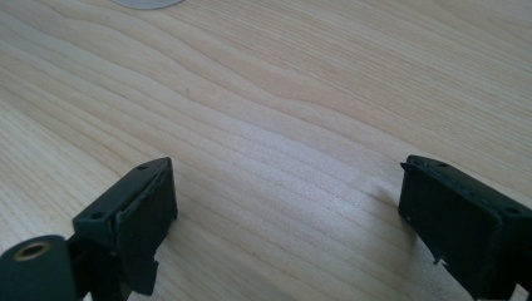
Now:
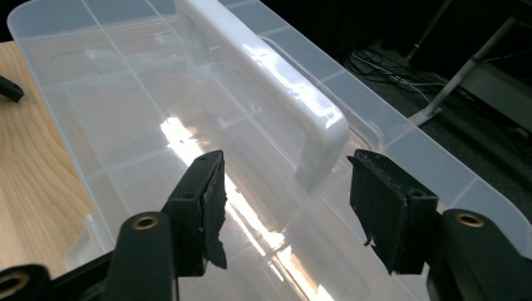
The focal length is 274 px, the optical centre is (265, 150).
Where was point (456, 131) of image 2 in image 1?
out of view
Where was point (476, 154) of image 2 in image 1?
out of view
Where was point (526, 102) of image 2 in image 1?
out of view
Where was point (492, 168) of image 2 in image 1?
out of view
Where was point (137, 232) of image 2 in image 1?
on the gripper
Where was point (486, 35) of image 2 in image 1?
out of view
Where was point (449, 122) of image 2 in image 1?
out of view
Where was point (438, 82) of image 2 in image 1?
out of view
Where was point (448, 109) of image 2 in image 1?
out of view
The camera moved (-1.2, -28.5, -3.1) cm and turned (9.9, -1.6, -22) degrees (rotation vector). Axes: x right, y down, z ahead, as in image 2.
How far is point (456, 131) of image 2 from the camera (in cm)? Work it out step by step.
Same point in image 1: out of view, so can't triangulate
Depth ≈ 152.3 cm
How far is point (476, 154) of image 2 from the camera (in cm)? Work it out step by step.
Same point in image 1: out of view, so can't triangulate
Depth ≈ 143.4 cm
